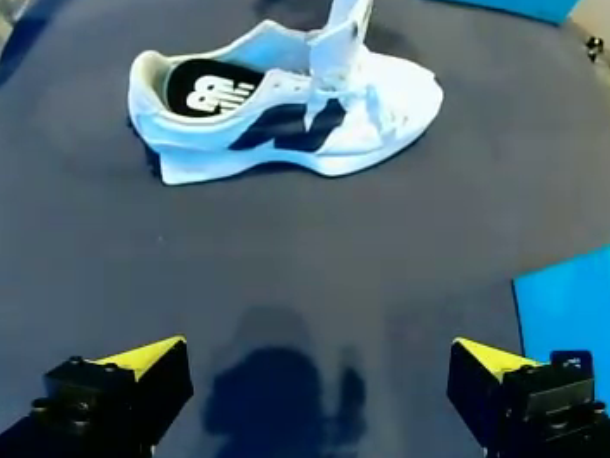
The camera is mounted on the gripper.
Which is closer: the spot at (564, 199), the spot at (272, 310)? Should be the spot at (272, 310).
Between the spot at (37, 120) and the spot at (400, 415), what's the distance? Looks like 50.5 cm.
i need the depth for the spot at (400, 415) It's roughly 28.7 cm from the lens.
